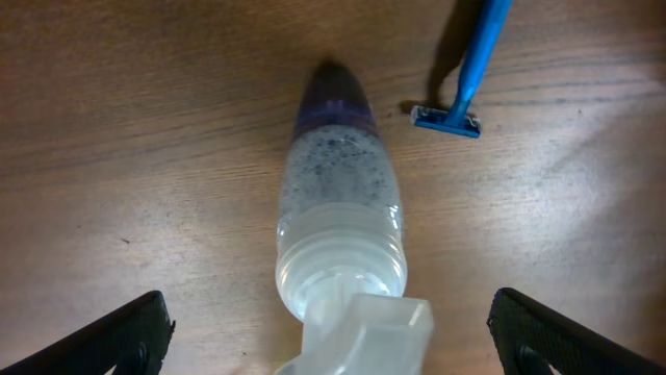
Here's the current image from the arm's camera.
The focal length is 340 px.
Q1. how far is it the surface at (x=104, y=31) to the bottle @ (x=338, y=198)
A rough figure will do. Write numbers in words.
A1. Seventeen centimetres

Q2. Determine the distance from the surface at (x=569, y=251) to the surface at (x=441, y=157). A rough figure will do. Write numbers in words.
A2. Fourteen centimetres

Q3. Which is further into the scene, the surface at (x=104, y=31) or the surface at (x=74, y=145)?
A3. The surface at (x=74, y=145)

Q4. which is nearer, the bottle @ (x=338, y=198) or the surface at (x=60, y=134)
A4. The bottle @ (x=338, y=198)

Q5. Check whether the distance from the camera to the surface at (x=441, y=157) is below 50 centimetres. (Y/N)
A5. Y

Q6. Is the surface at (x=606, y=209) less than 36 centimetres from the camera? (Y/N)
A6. Y

